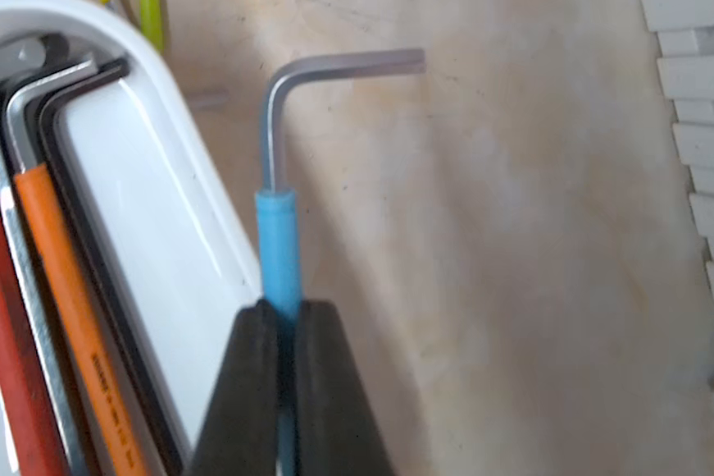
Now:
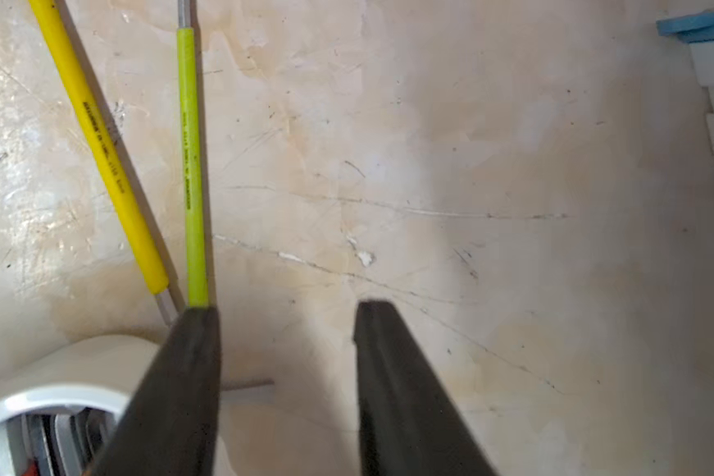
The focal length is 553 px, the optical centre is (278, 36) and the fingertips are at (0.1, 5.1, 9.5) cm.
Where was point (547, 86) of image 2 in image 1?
out of view
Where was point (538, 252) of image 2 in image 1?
out of view
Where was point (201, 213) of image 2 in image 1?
out of view
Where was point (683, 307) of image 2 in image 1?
[591, 24]
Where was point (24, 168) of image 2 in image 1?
out of view
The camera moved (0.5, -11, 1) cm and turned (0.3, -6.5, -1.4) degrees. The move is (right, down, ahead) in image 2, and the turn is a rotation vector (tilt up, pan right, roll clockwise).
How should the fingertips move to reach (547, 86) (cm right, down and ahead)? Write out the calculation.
In image 1: out of view, so can't triangulate
Depth ≈ 24.6 cm
Right of the camera = (x - centre x) × depth / focal length = (547 - 278) × 24.6 / 553 = 12.0 cm
Down from the camera = (y - centre y) × depth / focal length = (86 - 36) × 24.6 / 553 = 2.2 cm
Offset = (right, down, depth) - fingertips = (12.0, 2.2, 24.6) - (0.1, 5.1, 9.5) = (11.9, -2.9, 15.1) cm
Between the fingers? no
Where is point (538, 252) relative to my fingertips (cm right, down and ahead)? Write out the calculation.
In image 1: out of view, so can't triangulate
Depth ≈ 24.0 cm
Right of the camera ≈ 11.3 cm
Down from the camera ≈ 8.8 cm
Offset = (right, down, depth) - fingertips = (11.3, 8.8, 24.0) - (0.1, 5.1, 9.5) = (11.2, 3.7, 14.5) cm
Between the fingers? no
